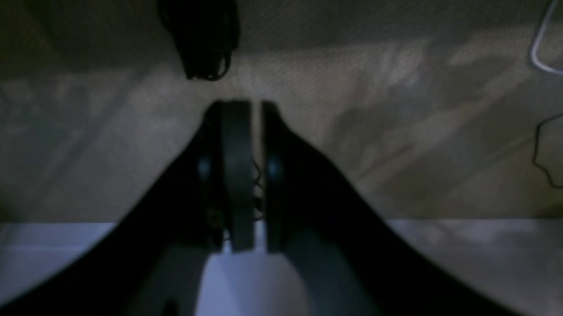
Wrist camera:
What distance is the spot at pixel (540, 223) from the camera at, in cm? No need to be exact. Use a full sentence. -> The estimated depth of the spot at pixel (540, 223) from the camera is 106 cm.
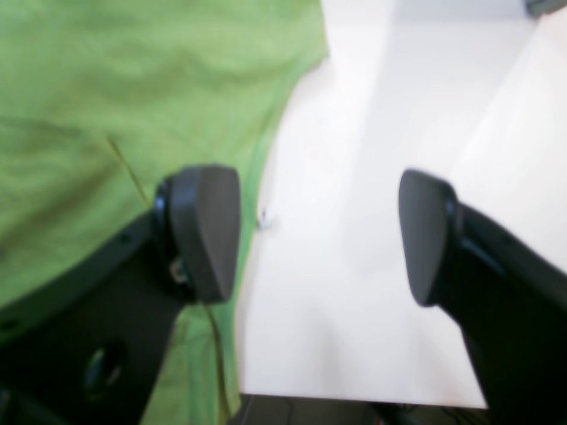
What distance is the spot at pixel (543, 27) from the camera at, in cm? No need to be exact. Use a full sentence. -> The estimated depth of the spot at pixel (543, 27) from the camera is 29 cm.
